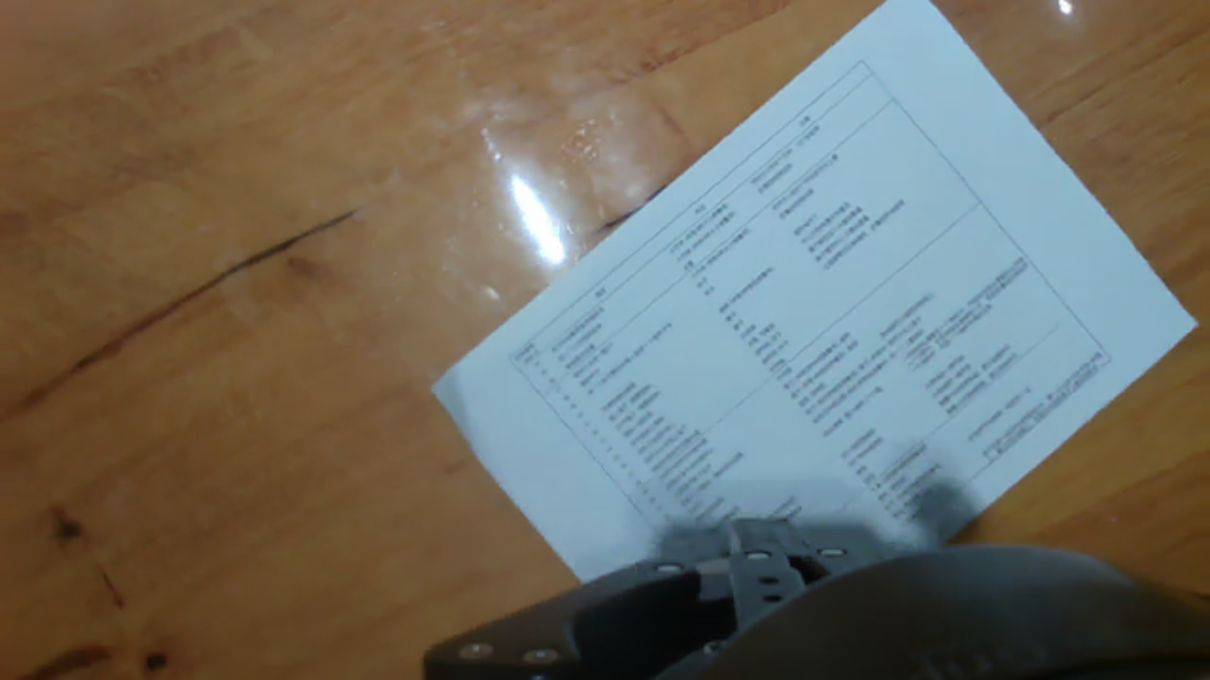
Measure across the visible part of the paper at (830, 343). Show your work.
Physical size ~ 29.7 cm
Opposite edges: (570, 564), (1053, 155)
Size in pixels = sqrt((1053 - 570)**2 + (564 - 155)**2) = 633 px
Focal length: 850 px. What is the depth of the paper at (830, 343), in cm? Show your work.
Distance = focal length * physical size / size in pixels = 850 * 29.7 / 633 = 39.9 cm
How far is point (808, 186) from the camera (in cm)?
40.2
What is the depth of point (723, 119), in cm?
40.1
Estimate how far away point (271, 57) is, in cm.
39.8
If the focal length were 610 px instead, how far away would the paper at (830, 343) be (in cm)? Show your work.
Distance = focal length * physical size / size in pixels = 610 * 29.7 / 633 = 28.6 cm
